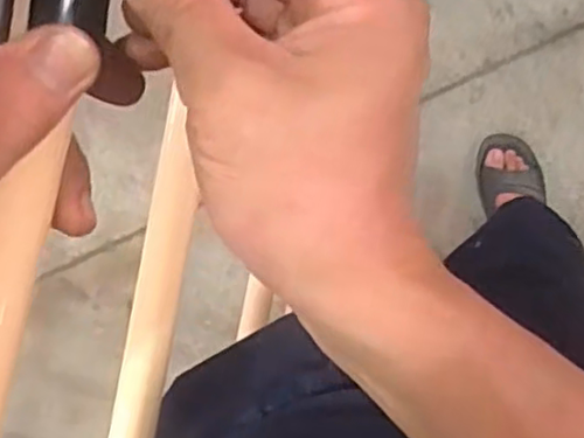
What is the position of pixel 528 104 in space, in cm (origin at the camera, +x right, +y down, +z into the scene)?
(41.5, -20.2, 129.2)

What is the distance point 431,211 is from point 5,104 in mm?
1115

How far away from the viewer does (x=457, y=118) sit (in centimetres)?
129.9

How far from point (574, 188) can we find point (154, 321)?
984 millimetres

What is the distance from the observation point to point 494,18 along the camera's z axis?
1316mm

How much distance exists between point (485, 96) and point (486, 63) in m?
0.063

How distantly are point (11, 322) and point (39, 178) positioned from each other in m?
0.047

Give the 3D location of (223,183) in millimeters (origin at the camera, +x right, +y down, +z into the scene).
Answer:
(-18, -10, 215)

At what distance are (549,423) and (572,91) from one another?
1176mm

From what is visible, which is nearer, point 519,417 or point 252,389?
point 519,417

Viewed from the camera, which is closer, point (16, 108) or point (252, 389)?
point (16, 108)

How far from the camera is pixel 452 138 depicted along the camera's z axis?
51.05 inches

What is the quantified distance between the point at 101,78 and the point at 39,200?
0.044m

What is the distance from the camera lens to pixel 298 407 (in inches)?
17.95

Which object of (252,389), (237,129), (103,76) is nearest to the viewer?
(237,129)

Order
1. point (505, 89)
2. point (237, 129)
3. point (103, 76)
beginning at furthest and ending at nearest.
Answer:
point (505, 89) → point (103, 76) → point (237, 129)

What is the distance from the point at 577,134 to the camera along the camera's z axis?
126.9 centimetres

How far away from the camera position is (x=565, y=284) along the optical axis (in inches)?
22.82

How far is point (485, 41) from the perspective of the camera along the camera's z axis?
4.326 feet

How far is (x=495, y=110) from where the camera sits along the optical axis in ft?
4.243

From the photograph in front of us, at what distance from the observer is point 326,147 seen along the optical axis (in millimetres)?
208

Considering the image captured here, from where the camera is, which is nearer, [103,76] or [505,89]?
[103,76]

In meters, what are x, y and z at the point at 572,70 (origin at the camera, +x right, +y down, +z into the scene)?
(0.495, -0.263, 1.291)
